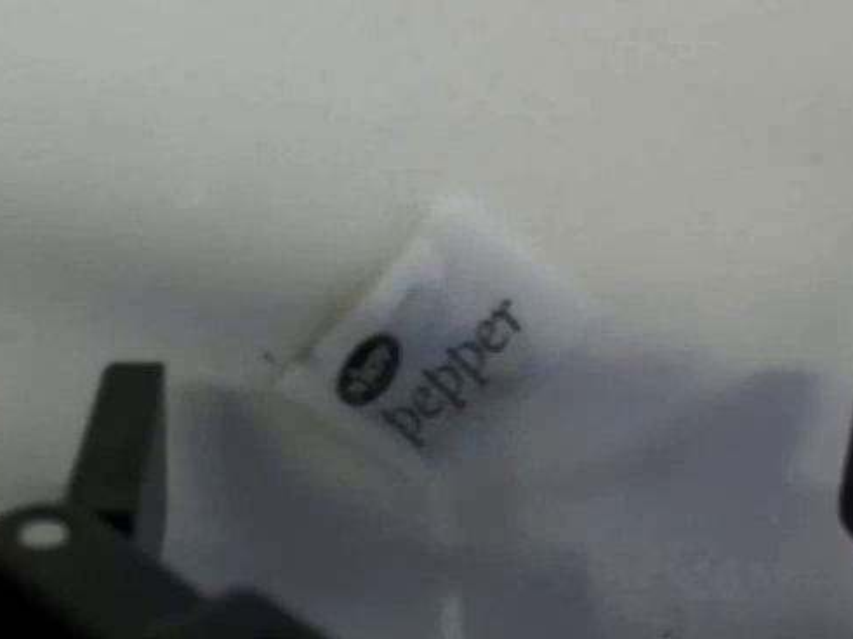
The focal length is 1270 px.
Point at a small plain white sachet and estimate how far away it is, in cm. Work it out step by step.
Pixel: (419, 375)
Opposite edges: (357, 442), (527, 252)
Size in the image = √((527 - 357)² + (442 - 252)²) = 255 px
Real size ≈ 3.8 cm
Depth = focal length × real size / size in the image = 1270 × 3.8 / 255 = 18.9 cm
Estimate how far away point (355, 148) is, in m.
0.165
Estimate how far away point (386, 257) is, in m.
0.172
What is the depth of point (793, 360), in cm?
17.4
